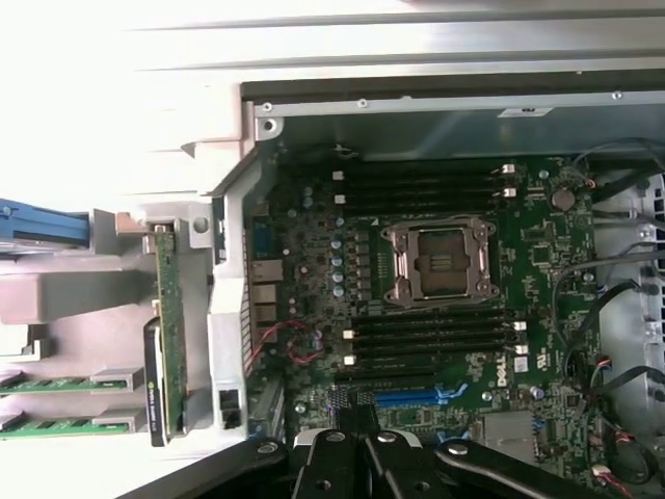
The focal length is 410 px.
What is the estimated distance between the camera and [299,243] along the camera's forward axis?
360 mm

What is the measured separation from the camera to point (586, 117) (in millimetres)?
271

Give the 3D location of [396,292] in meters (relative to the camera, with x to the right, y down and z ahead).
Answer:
(0.056, 0.033, 0.358)

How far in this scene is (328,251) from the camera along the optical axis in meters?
0.360

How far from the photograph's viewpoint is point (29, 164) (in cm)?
37.5

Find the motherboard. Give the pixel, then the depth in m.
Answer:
(312, 269), 0.360 m

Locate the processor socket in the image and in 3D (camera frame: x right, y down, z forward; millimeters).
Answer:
[436,260], at (93, 5, 360)

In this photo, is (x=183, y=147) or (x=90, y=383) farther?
(x=90, y=383)

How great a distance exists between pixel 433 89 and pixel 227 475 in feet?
0.665

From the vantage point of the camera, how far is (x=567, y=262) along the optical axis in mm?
366

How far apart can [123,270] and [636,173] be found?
475 mm

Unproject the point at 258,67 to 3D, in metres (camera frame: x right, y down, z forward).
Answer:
(-0.069, -0.177, 0.384)

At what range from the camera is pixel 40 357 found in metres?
0.351

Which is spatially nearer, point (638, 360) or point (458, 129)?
point (458, 129)

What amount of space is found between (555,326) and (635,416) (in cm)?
12.7

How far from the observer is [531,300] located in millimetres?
365

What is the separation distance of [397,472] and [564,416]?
35.0 centimetres

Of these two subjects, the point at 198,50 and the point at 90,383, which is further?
the point at 198,50

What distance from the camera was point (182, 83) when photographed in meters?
0.382
